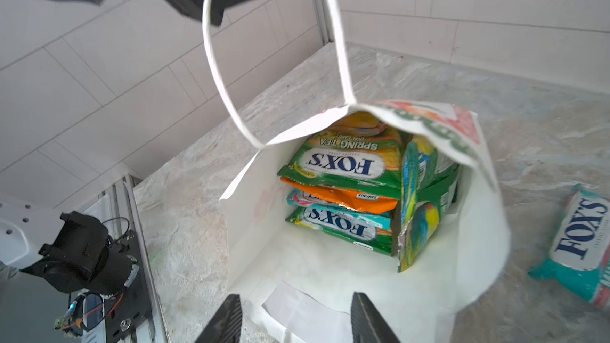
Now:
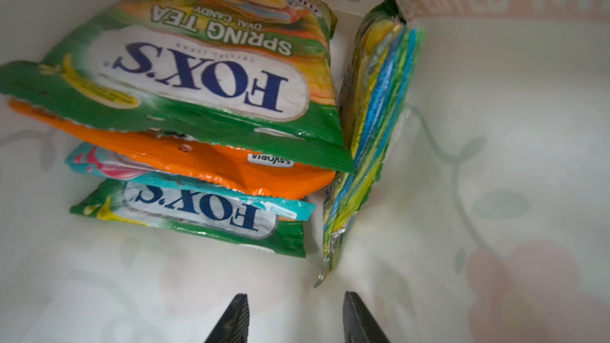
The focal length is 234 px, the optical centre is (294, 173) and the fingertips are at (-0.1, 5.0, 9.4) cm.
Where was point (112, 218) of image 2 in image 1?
[300, 223]
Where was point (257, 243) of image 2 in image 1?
[362, 242]
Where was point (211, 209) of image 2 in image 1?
[340, 224]
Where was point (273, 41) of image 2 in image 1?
[368, 144]
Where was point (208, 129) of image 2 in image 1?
[339, 183]
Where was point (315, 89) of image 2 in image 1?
[388, 164]
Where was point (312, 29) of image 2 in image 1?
[391, 134]
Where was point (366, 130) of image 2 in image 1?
[404, 180]
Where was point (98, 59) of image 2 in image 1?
[304, 161]
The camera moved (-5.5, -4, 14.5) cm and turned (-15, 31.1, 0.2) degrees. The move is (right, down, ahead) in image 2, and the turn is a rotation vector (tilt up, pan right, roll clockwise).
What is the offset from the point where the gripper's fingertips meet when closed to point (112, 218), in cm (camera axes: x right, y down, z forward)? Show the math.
Same point in image 1: (300, 223)
Lens distortion: small
Without the rotation = (300, 223) rotated by (15, -31.1, -0.2) degrees = (162, 162)
Shift in y = 162 - 218 = -56 px
Pixels from centre = 162 - 173 = -11 px
Depth = (focal length * move down - pixels from centre * move ahead) / shift = (234 * (-4) - (-11) * 14.5) / (-56) = (-936 - (-159.5)) / (-56) = -776.5 / (-56) = 13.9 cm
Right of the camera ~ -10.8 cm
Down from the camera ~ 2.4 cm
From the fingertips = (right, down, depth) - fingertips = (-10.8, 2.4, 13.9) - (-0.1, 5.0, 9.4) = (-10.7, -2.6, 4.5) cm
Between the fingers? no
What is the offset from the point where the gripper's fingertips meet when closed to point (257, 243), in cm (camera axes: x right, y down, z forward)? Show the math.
Same point in image 1: (362, 242)
Lens distortion: small
Without the rotation = (362, 242) rotated by (15, -31.1, -0.2) degrees = (231, 177)
Shift in y = 177 - 243 = -66 px
Pixels from centre = 177 - 173 = 4 px
Depth = (focal length * move down - pixels from centre * move ahead) / shift = (234 * (-4) - 4 * 14.5) / (-66) = (-936 - 58) / (-66) = -994 / (-66) = 15.1 cm
Right of the camera ~ -2.4 cm
Down from the camera ~ 4.2 cm
From the fingertips = (right, down, depth) - fingertips = (-2.4, 4.2, 15.1) - (-0.1, 5.0, 9.4) = (-2.3, -0.8, 5.7) cm
Between the fingers? no
